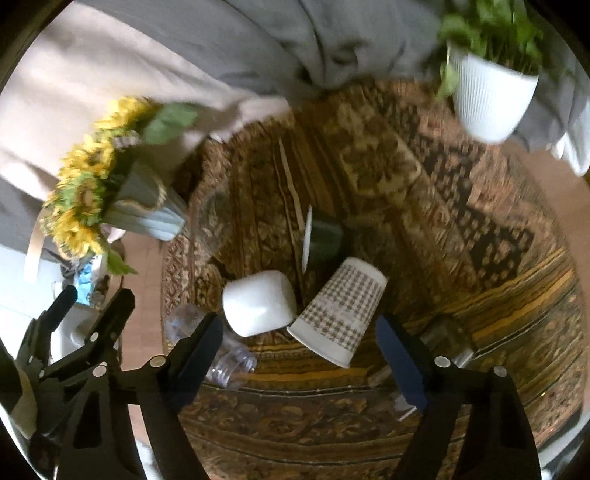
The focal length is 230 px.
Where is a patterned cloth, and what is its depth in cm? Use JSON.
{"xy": [445, 212], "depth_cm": 23.4}
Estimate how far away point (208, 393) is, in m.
0.272
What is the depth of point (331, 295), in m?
0.201
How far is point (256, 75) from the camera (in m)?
0.308
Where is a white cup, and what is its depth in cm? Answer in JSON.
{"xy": [259, 302], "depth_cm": 22.3}
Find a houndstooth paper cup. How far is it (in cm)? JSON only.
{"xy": [332, 325], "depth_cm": 18.5}
